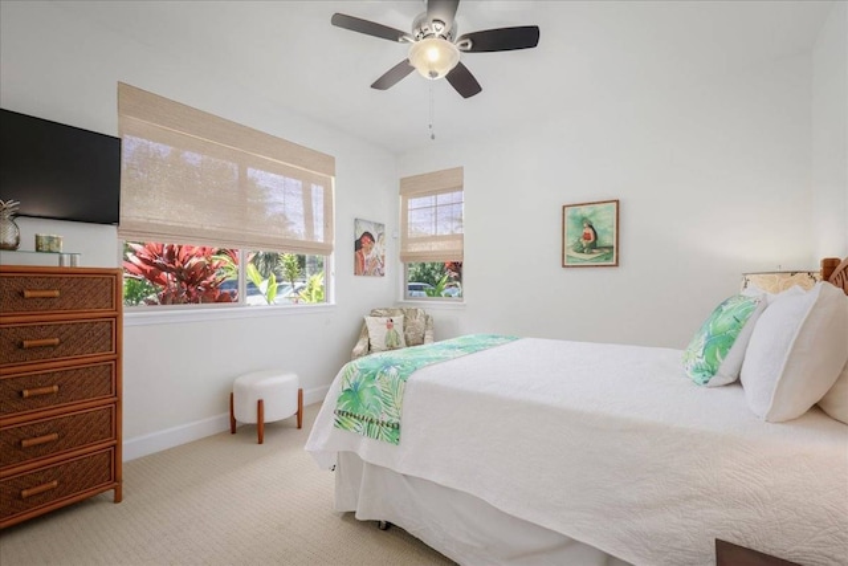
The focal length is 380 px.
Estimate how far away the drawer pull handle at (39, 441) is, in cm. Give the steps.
Endpoints: (20, 444), (58, 436)
Actual size ≈ 18.5 cm
Size in the image = √((58 - 20)² + (444 - 436)²) = 39 px
Depth = focal length · actual size / size in the image = 380 · 18.5 / 39 = 180.3 cm
